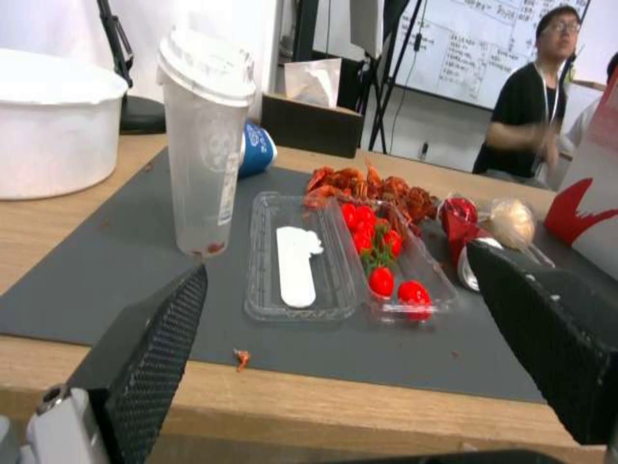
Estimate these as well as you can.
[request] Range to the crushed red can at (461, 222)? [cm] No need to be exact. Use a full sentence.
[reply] The distance from the camera to the crushed red can at (461, 222) is 42 centimeters.
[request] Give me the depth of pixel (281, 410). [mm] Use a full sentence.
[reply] In camera coordinates, pixel (281, 410) has a depth of 218 millimeters.
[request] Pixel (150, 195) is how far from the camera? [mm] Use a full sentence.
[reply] From where the picture was taken, pixel (150, 195) is about 414 millimeters away.
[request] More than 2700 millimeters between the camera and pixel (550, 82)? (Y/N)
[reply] N
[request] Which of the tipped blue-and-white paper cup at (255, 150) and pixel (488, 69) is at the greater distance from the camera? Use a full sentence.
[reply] Comparing how far the tipped blue-and-white paper cup at (255, 150) and pixel (488, 69) are from the camera, the farther is pixel (488, 69).
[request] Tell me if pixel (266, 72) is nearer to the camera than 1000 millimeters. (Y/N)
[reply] Y
